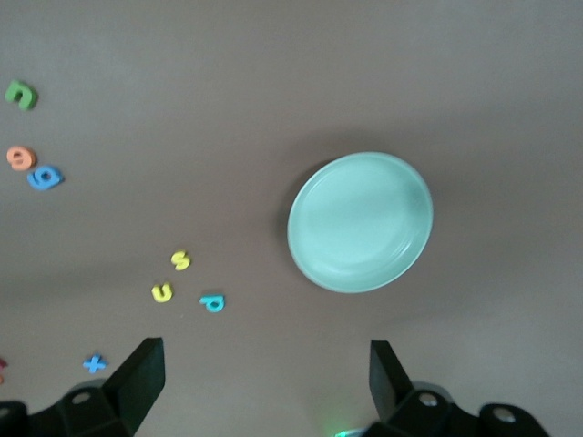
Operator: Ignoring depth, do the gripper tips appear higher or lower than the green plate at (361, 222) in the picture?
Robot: lower
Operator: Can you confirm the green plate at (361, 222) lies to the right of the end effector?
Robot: yep
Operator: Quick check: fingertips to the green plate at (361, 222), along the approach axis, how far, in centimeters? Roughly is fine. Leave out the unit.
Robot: 33
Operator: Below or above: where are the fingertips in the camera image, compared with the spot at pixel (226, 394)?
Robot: above
